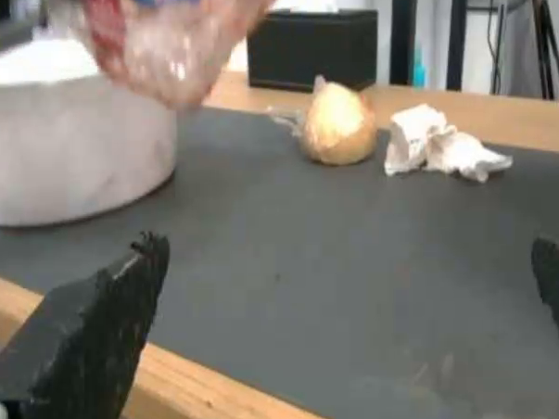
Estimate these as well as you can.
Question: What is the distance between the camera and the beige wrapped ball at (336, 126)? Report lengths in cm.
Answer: Looks like 45.9 centimeters.

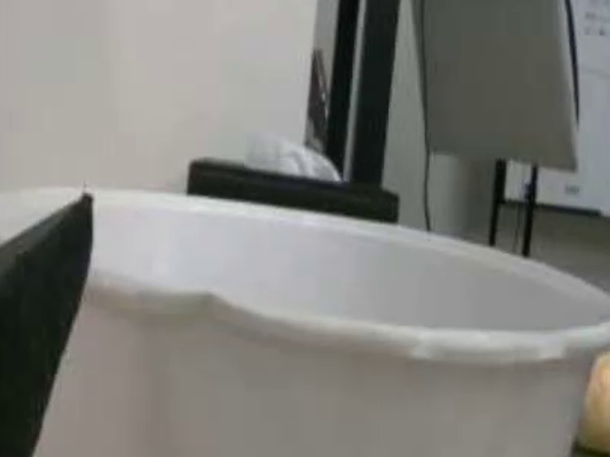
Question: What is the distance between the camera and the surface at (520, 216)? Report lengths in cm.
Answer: Looks like 284.2 centimeters.

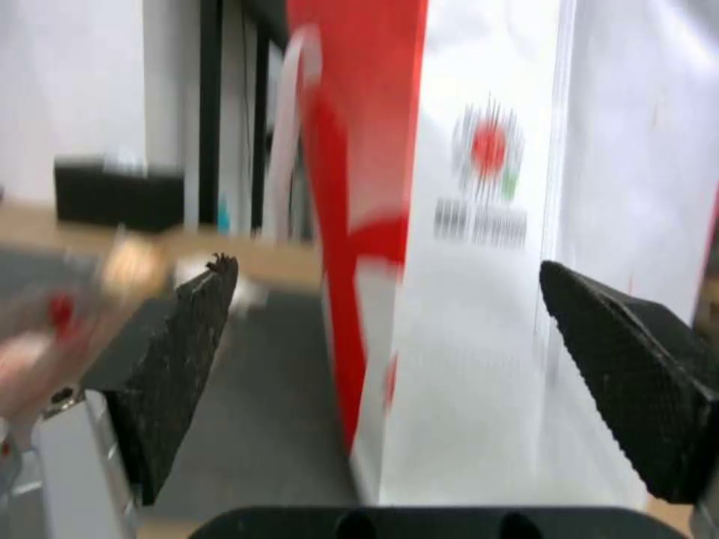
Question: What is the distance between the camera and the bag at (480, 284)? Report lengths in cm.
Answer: Looks like 24.6 centimeters.

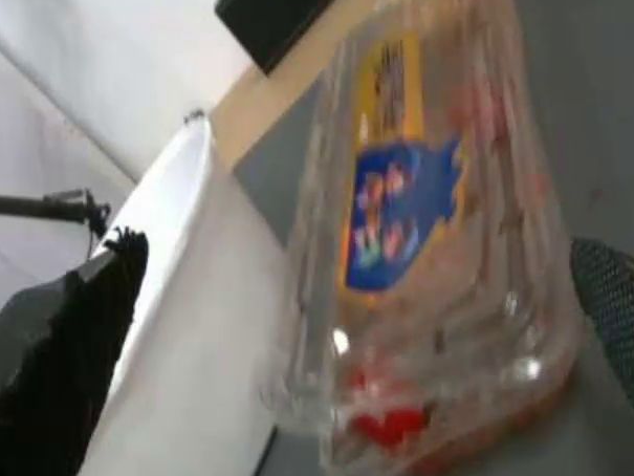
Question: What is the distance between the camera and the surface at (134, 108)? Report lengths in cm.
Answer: Looks like 92.6 centimeters.

